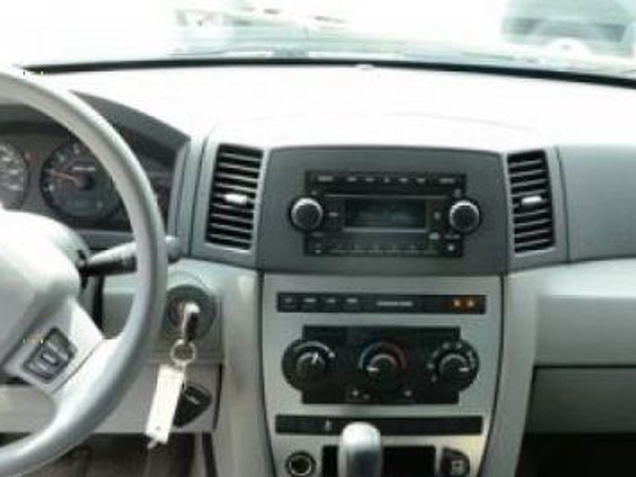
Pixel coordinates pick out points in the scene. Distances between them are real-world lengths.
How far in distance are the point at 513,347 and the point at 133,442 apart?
3.80ft

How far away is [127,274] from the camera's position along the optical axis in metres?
2.10

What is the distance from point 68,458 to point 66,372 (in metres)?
1.25

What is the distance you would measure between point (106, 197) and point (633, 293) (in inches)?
45.2

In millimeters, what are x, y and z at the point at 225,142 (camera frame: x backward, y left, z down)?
(-2236, 190, -200)

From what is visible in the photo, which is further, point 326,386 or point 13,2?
point 13,2

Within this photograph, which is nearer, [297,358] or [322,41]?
[297,358]

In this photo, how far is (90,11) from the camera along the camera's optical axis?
9.93 ft

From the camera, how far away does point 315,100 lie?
95.2 inches

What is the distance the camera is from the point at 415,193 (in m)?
2.18

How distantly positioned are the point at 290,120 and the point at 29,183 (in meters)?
0.56

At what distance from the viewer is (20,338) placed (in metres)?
1.71

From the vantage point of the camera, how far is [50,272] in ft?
5.75

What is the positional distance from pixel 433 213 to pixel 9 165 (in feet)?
2.88

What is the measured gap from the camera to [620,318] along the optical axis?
2307 mm

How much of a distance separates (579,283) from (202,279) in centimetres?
81

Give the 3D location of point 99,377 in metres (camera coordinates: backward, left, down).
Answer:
(-1.69, 0.34, 0.22)

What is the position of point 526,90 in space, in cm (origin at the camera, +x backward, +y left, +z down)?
(-267, -52, -37)

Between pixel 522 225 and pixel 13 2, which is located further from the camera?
pixel 13 2

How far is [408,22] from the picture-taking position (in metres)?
2.92

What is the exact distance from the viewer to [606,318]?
231 centimetres
